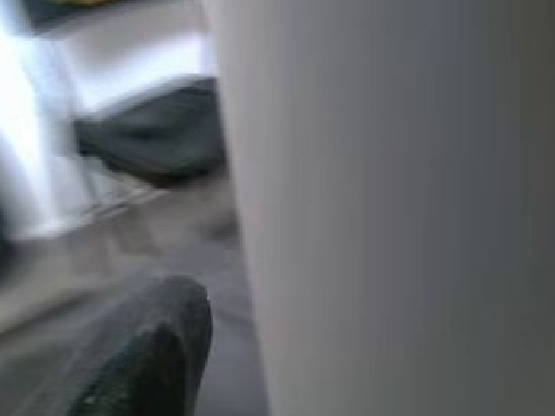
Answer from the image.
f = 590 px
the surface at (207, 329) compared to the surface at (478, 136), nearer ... The surface at (478, 136)
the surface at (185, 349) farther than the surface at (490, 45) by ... 0.042 metres
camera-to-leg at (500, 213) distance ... 0.046 metres
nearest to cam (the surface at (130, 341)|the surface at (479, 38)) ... The surface at (479, 38)
